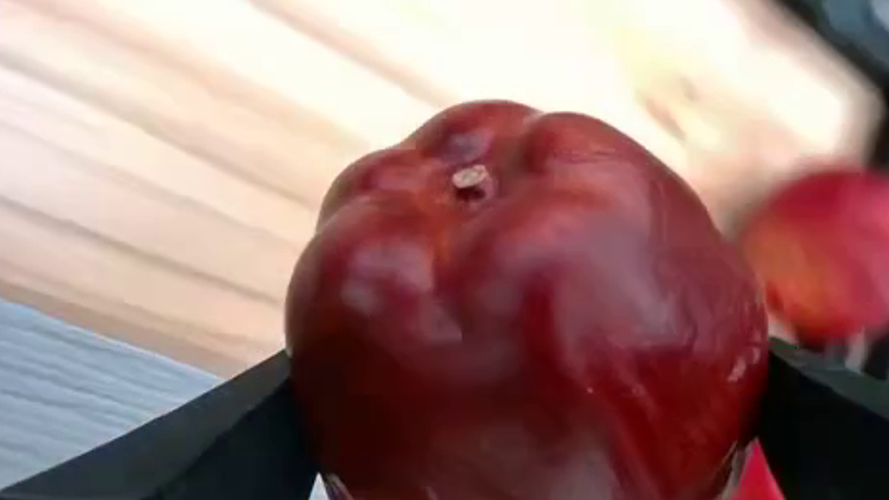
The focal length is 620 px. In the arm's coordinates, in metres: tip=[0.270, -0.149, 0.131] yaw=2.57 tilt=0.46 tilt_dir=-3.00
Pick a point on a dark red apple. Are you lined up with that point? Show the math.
Dark red apple: at (522, 336)
Where the gripper would land: (550, 359)
Gap right in the image ≈ -0.019 m
Gap up in the image ≈ 0.011 m
Image right, in the arm's axes = (cos(yaw), sin(yaw)) = (cos(2.57), sin(2.57)) = (-0.841, 0.541)
Image up, in the arm's axes = (-sin(yaw), cos(yaw)) = (-0.541, -0.841)
Move = gap right × image right + gap up × image up = -0.019 × (-0.841, 0.541) + 0.011 × (-0.541, -0.841) = (0.010, -0.020) m
Target = tip + move = (0.270, -0.149) + (0.010, -0.020) = (0.280, -0.169) m
Distance to move = √(0.010² + (-0.020)²) = 0.022 m
Lined up (within 0.02 m)? 0.022 ≥ 0.02, so no
